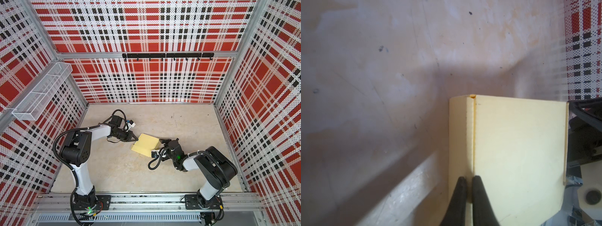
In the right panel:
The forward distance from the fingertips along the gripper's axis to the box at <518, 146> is 3.3 centimetres.
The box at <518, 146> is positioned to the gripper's right.
